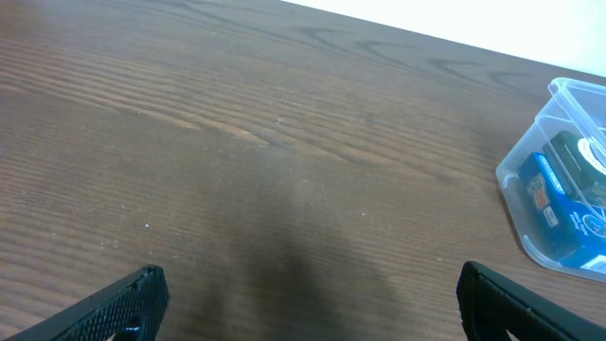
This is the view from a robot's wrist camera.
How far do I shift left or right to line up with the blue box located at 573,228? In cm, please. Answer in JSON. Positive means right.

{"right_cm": 18.8}

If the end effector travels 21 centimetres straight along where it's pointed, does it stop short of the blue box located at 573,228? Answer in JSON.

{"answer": false}

